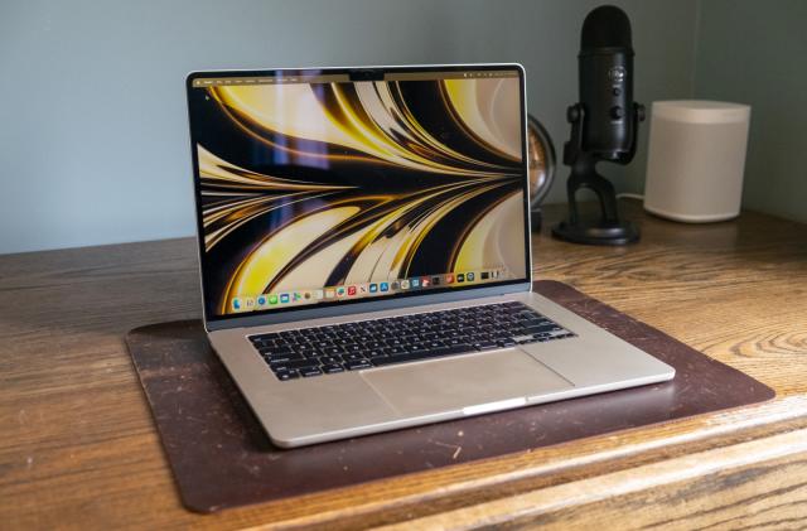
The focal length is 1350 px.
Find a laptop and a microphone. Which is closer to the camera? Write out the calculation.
Laptop: pixel (380, 250), depth ≈ 126.7 cm
Microphone: pixel (600, 126), depth ≈ 153.3 cm
Depths: 126.7 < 153.3
Answer: laptop
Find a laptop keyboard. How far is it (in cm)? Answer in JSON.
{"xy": [401, 338], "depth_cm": 118.2}
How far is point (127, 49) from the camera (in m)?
1.490
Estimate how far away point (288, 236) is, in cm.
123.1
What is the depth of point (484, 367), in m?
1.125
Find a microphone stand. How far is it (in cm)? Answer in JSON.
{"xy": [597, 186], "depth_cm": 158.2}
